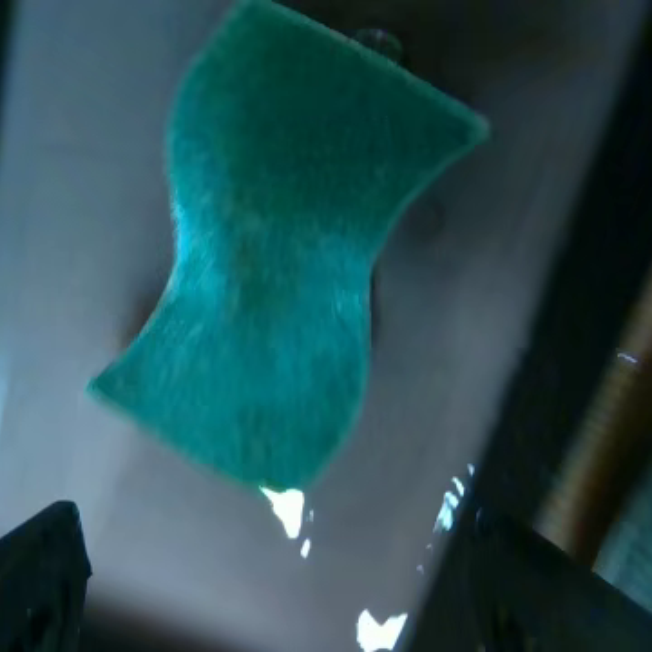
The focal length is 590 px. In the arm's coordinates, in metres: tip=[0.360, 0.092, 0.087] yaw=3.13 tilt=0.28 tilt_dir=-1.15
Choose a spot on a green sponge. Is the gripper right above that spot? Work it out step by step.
Green sponge: at (314, 134)
Going straight down, the gripper lands at: (301, 406)
Gap right in the image: about 0.001 m
Gap up in the image: about 0.069 m
Image right, in the arm's axes = (cos(yaw), sin(yaw)) = (cos(3.13), sin(3.13)) = (-1.000, 0.012)
Image up, in the arm's axes = (-sin(yaw), cos(yaw)) = (-0.012, -1.000)
Move = gap right * image right + gap up * image up = 0.001 * (-1.000, 0.012) + 0.069 * (-0.012, -1.000) = (-0.002, -0.069) m
Target = tip + move = (0.360, 0.092) + (-0.002, -0.069) = (0.358, 0.023) m
Length of the move = sqrt((-0.002)^2 + (-0.069)^2) = 0.069 m
Lined up (within 0.02 m)? 0.069 >= 0.02, so no
